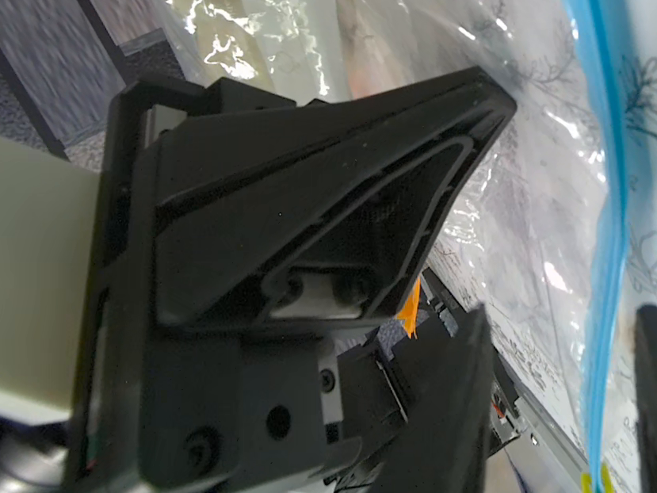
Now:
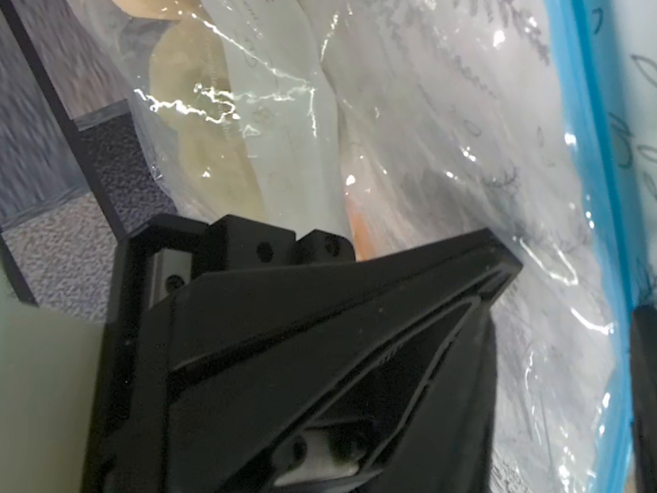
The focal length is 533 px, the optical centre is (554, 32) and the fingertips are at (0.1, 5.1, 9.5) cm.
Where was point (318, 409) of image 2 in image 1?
[306, 239]
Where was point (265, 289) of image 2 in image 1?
[248, 129]
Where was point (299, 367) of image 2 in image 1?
[282, 191]
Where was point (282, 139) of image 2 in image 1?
[284, 16]
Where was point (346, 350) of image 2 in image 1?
[331, 183]
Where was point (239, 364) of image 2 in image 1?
[224, 198]
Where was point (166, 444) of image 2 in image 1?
[154, 270]
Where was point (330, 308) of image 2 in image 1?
[312, 145]
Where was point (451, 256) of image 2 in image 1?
[438, 93]
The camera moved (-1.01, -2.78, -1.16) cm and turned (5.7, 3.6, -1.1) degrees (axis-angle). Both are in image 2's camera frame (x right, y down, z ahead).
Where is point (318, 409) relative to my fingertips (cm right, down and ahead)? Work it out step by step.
Match in image 1: (306, 239)
Lens distortion: small, but non-square pixels can throw off triangulation
Depth ≈ 12.0 cm
Right of the camera ≈ -5.4 cm
Down from the camera ≈ 7.9 cm
Offset = (right, down, depth) - fingertips = (-5.4, 7.9, 12.0) - (0.1, 5.1, 9.5) = (-5.5, 2.8, 2.5) cm
Between the fingers? no
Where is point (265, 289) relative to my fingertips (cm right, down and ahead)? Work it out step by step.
Match in image 1: (248, 129)
Lens distortion: small, but non-square pixels can throw off triangulation
Depth ≈ 12.7 cm
Right of the camera ≈ -6.9 cm
Down from the camera ≈ 5.7 cm
Offset = (right, down, depth) - fingertips = (-6.9, 5.7, 12.7) - (0.1, 5.1, 9.5) = (-7.0, 0.6, 3.2) cm
Between the fingers? no
